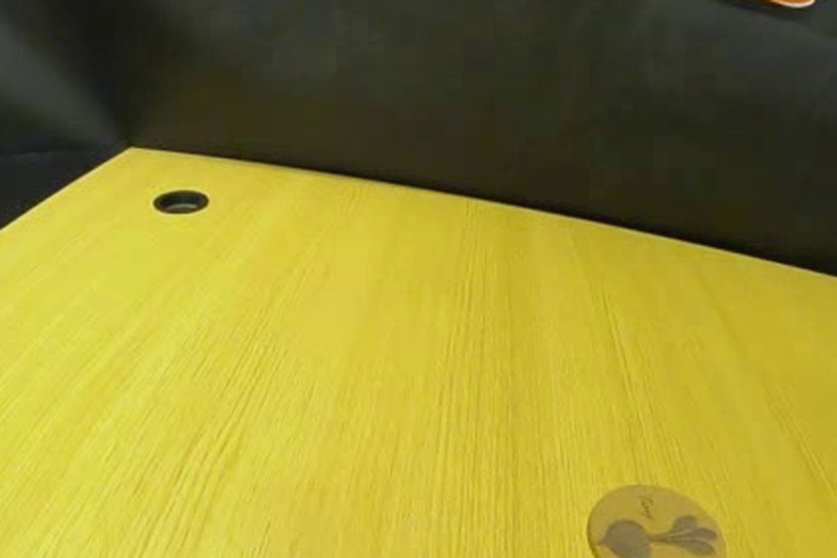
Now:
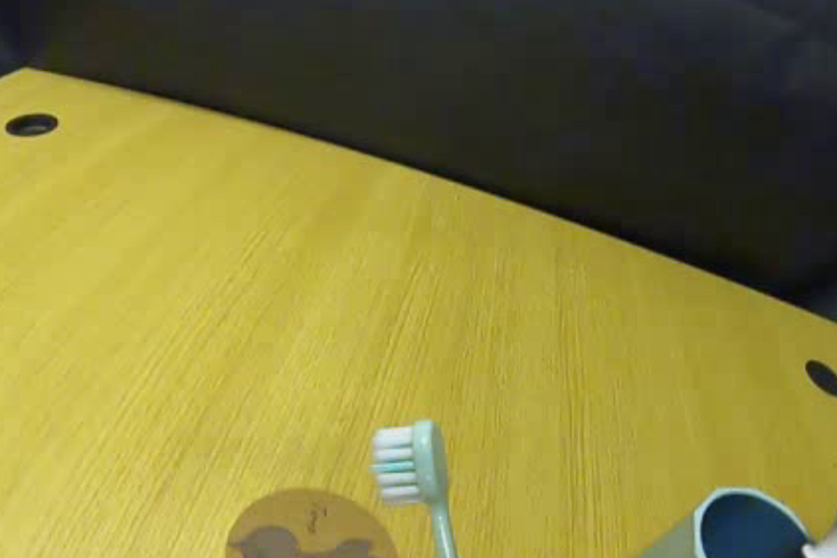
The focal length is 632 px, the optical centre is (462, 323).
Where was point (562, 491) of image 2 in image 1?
[796, 458]
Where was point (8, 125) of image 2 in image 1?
[155, 204]
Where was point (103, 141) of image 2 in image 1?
[266, 211]
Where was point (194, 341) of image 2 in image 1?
[470, 381]
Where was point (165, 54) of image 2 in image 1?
[300, 120]
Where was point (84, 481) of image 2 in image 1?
[444, 520]
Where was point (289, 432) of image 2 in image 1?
[590, 445]
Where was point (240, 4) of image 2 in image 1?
[376, 68]
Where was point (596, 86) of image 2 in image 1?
[703, 118]
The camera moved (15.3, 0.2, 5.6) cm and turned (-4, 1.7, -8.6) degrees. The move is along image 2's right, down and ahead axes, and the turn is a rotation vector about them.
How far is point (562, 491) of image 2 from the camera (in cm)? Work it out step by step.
Same point in image 1: (796, 458)
Lens distortion: too large to triangulate
Estimated depth ≈ 36.8 cm
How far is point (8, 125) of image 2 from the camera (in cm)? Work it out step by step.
Same point in image 1: (155, 204)
Lens distortion: too large to triangulate
Estimated depth ≈ 47.3 cm
